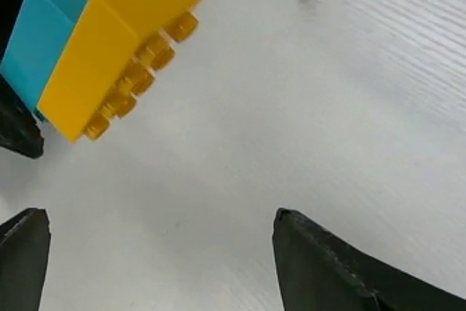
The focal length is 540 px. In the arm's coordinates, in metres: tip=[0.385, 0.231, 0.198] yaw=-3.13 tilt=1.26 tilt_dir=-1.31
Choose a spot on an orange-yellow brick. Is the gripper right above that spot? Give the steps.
Orange-yellow brick: at (128, 22)
Where the gripper would land: (382, 268)
Offset right in the picture: about 0.005 m (as if seen from straight overhead; perspective puts the point's pixel left of the landing spot)
Offset up in the picture: about 0.050 m
Picture right, in the arm's axes = (cos(yaw), sin(yaw)) = (cos(-3.13), sin(-3.13)) = (-1.000, -0.012)
Picture up, in the arm's axes = (-sin(yaw), cos(yaw)) = (0.012, -1.000)
Move = offset right * picture right + offset up * picture up = 0.005 * (-1.000, -0.012) + 0.050 * (0.012, -1.000) = (-0.004, -0.050) m
Goal = tip + move = (0.385, 0.231) + (-0.004, -0.050) = (0.381, 0.181) m
Length of the move = sqrt((-0.004)^2 + (-0.050)^2) = 0.050 m
Lined up (within 0.02 m)? 0.050 >= 0.02, so no
